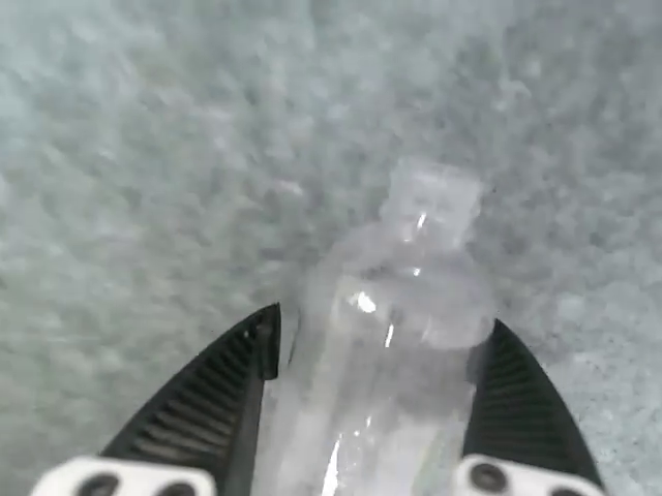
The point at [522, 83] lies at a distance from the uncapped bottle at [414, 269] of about 0.05 meters.
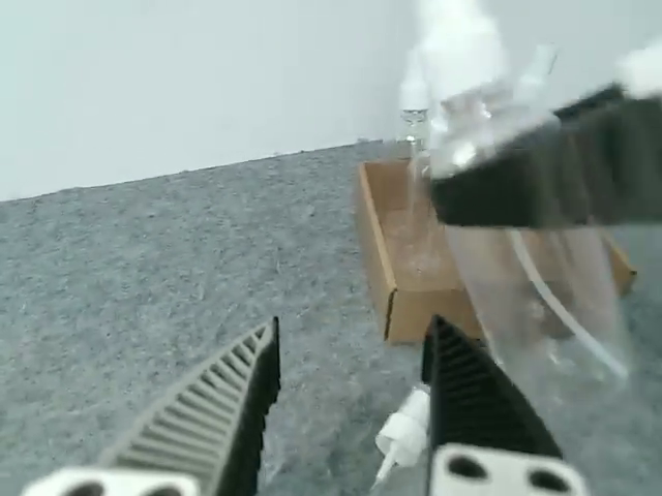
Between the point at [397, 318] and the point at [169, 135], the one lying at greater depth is the point at [169, 135].
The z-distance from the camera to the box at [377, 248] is 0.28 meters.
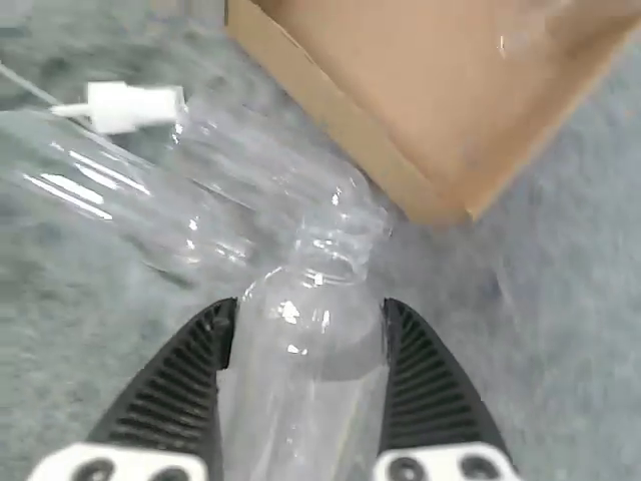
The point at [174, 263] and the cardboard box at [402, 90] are 0.17 meters apart.
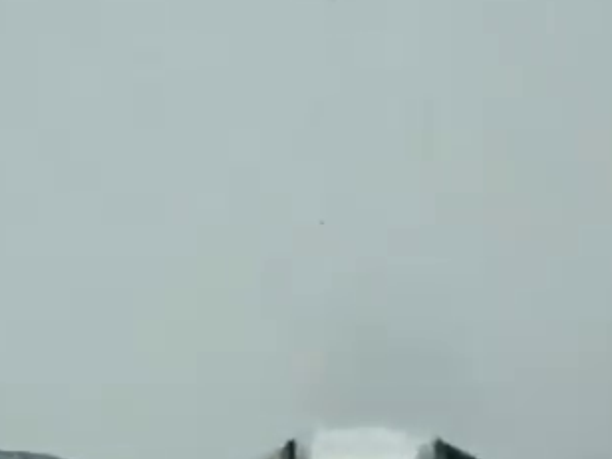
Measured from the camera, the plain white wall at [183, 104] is 0.46 meters away.
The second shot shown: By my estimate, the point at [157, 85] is 0.41 meters from the camera.
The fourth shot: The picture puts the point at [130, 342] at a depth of 0.53 meters.
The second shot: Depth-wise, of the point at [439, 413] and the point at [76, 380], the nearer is the point at [439, 413].
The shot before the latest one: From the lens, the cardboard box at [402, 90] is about 0.29 meters away.
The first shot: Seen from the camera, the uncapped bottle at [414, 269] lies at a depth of 0.12 meters.
